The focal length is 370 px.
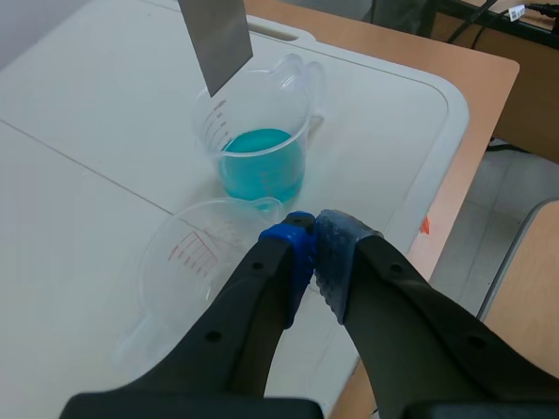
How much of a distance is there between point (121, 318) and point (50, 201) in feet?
0.524

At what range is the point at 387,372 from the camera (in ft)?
0.282

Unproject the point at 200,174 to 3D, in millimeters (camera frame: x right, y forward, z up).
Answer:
(-78, 370, 35)

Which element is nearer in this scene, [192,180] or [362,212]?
[362,212]

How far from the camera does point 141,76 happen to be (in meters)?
0.456

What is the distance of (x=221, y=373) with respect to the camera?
61mm

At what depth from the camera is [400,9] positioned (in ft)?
4.316

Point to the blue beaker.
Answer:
(260, 162)

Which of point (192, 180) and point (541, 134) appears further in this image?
point (541, 134)

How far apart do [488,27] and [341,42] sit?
0.329 m

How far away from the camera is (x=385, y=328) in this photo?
0.087 metres

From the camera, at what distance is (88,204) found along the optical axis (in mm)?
367

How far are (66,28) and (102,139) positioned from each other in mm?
240

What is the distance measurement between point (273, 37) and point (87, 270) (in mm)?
357

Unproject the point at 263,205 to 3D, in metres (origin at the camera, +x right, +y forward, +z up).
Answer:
(-0.015, 0.337, 0.003)

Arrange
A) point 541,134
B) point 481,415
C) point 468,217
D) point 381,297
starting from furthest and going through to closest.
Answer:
point 468,217
point 541,134
point 381,297
point 481,415

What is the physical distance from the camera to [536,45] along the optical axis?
30.10 inches

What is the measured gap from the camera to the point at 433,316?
7.2cm
